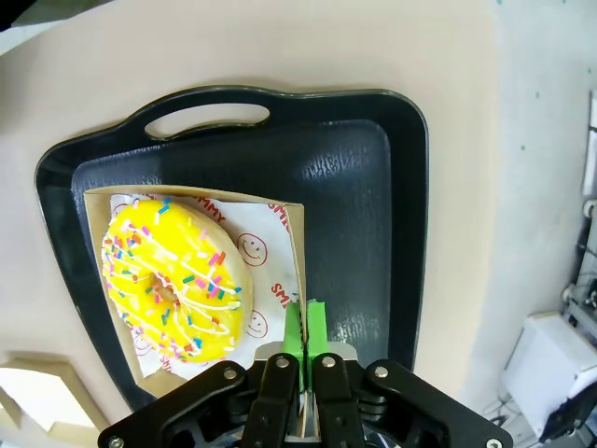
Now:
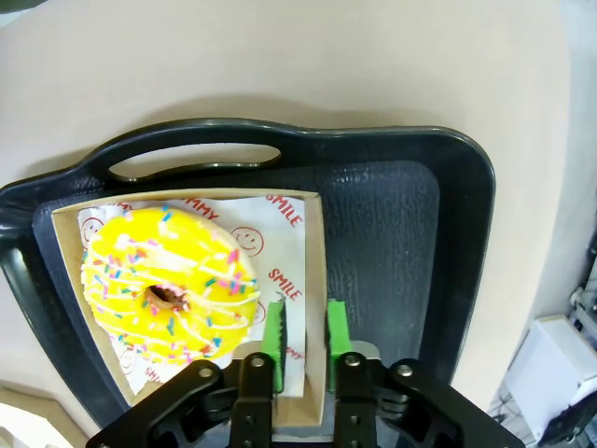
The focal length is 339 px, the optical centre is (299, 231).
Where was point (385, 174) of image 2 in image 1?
[348, 130]
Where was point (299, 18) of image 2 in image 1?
[282, 22]
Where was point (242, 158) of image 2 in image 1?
[242, 118]
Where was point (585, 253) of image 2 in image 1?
[574, 249]
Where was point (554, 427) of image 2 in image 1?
[554, 420]
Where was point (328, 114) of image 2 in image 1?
[304, 88]
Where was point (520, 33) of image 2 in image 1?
[449, 22]
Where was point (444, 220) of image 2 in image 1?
[397, 165]
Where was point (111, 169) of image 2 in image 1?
[145, 128]
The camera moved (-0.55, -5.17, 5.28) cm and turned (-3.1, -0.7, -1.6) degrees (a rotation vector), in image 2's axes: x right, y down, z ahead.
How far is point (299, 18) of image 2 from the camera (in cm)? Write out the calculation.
Match in image 1: (282, 22)
Lens distortion: too large to triangulate
Estimated depth ≈ 13.7 cm
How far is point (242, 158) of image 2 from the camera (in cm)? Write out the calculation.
Match in image 1: (242, 118)
Lens distortion: too large to triangulate
Estimated depth ≈ 15.8 cm
